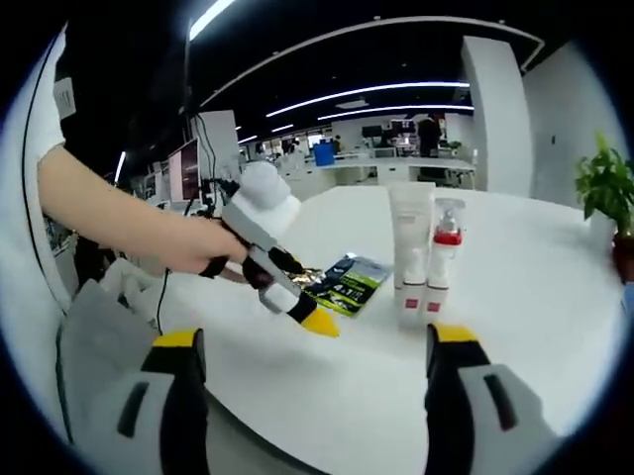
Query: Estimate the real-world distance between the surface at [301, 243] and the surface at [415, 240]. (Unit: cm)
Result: 35.9
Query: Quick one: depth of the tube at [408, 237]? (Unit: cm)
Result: 24.8
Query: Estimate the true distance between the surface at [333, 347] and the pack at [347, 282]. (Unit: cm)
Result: 14.3
